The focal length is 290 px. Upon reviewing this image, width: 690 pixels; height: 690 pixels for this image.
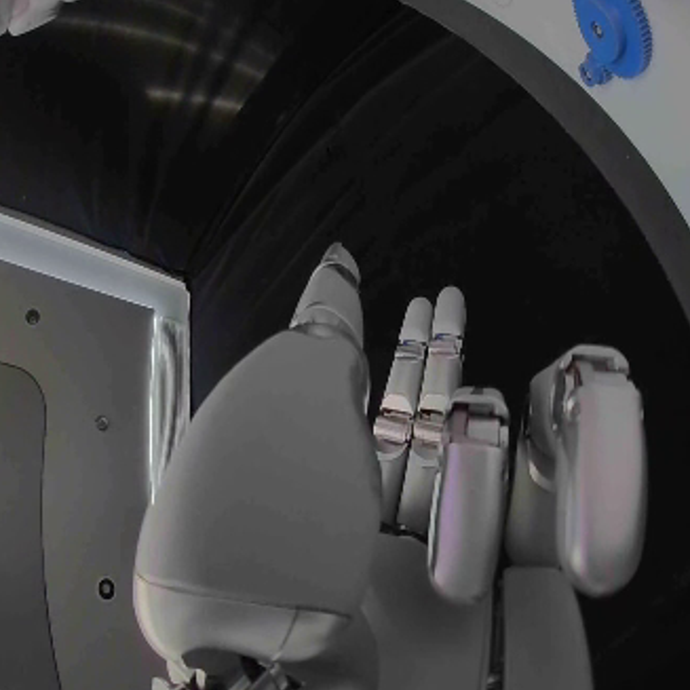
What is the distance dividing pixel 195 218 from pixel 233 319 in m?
0.58

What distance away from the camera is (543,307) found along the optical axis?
0.42m

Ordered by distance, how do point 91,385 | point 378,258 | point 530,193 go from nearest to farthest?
point 530,193
point 378,258
point 91,385

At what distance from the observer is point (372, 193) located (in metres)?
0.72

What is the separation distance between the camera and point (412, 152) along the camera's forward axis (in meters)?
0.66

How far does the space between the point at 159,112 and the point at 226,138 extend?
30.3 centimetres

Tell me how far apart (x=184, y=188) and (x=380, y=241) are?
1053 mm

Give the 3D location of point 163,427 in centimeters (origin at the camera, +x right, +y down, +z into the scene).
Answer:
(-88.3, 31.2, 121.5)

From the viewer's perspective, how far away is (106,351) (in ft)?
3.62

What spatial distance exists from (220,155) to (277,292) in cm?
65.4

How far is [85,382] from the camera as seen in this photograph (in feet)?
3.26

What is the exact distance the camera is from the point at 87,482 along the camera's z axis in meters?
0.89

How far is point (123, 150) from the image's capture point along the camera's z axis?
3.045 feet

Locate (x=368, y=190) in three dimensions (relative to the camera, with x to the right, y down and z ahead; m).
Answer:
(0.062, -0.330, 0.733)

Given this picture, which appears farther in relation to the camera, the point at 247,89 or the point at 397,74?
the point at 247,89

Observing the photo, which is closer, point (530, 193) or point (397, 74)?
point (530, 193)

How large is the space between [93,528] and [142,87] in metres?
1.45

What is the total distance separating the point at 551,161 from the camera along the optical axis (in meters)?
0.43

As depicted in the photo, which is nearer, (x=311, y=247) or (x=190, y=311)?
(x=311, y=247)

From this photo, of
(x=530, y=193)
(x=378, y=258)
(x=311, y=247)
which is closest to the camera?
(x=530, y=193)

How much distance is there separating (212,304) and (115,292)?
0.56 meters

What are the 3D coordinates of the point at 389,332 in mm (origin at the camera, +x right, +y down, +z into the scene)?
(96, -23, 625)

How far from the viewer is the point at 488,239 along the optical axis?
20.00 inches
